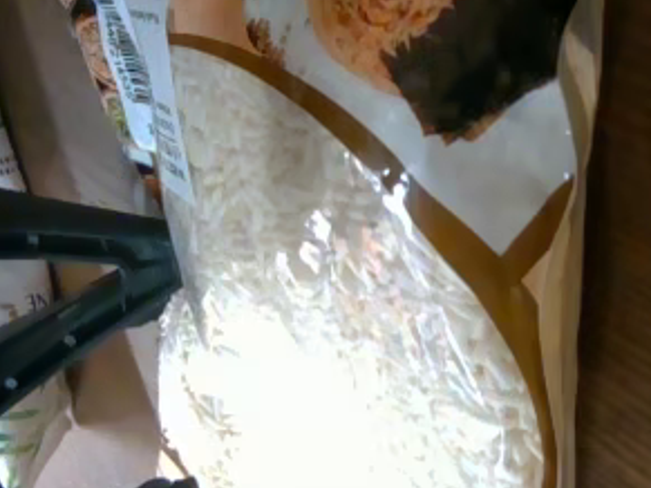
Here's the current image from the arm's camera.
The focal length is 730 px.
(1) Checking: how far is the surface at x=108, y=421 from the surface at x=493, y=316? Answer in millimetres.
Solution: around 243 millimetres
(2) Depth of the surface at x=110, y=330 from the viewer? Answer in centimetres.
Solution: around 18.5 centimetres
